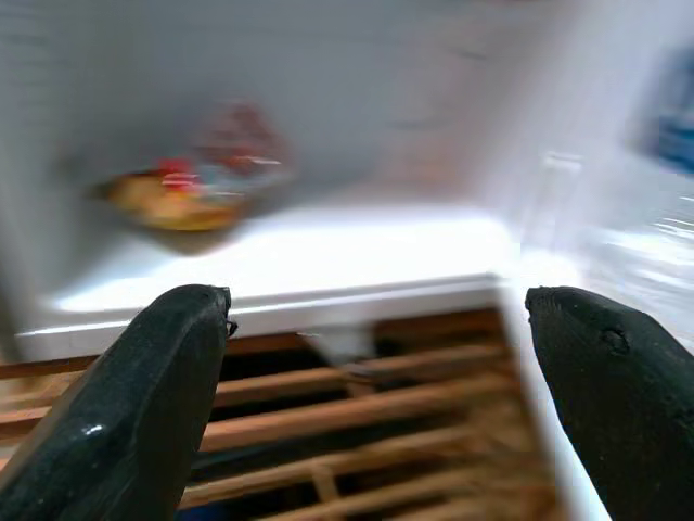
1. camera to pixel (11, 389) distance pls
approximately 10.3 inches
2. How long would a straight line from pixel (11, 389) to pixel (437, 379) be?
approximately 10.9 inches
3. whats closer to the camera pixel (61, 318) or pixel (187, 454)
pixel (187, 454)
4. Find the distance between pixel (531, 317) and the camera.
approximately 3.9 inches
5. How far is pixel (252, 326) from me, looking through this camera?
approximately 11.8 inches
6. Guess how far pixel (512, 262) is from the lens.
approximately 13.9 inches
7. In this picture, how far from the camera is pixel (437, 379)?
approximately 13.0 inches
